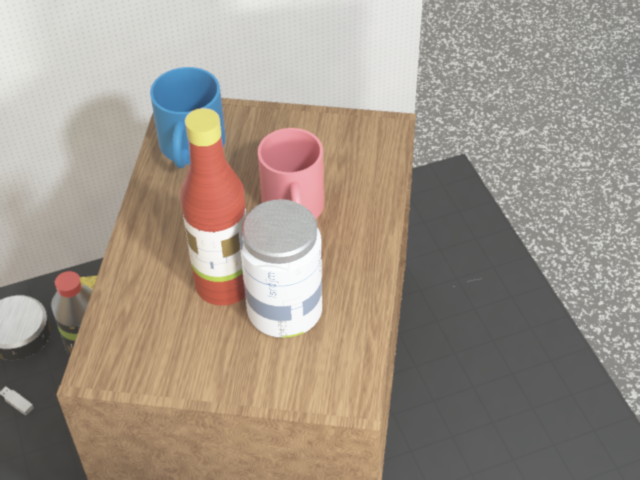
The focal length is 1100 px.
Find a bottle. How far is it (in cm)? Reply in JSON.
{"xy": [212, 213], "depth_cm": 101.1}
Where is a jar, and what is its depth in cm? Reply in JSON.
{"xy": [282, 267], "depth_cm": 100.4}
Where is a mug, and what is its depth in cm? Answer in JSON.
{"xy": [292, 158], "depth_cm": 119.7}
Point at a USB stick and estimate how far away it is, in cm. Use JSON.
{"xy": [16, 400], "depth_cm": 137.5}
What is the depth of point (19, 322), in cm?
142.0
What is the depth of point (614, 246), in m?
2.402
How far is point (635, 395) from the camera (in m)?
2.157
